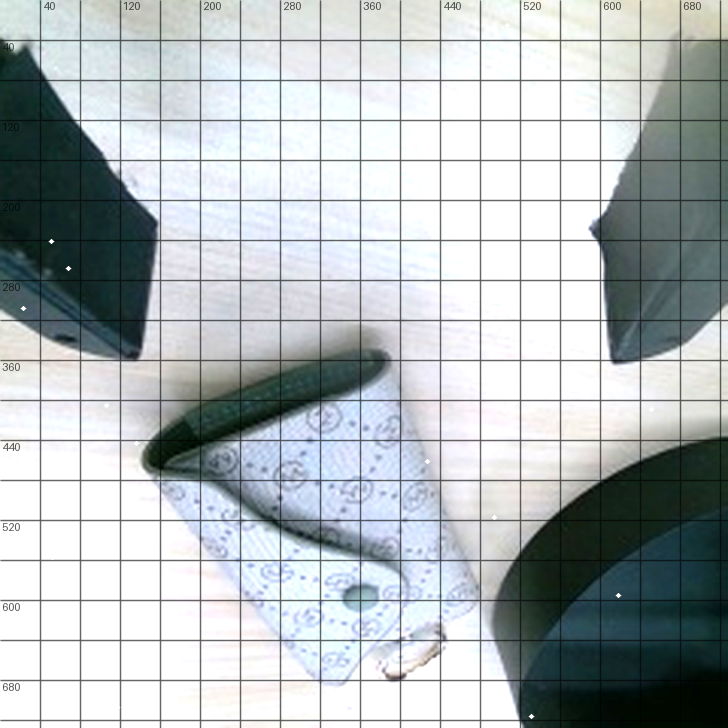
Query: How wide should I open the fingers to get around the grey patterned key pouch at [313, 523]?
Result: approx. 59mm
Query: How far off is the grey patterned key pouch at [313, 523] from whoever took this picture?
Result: approx. 175mm
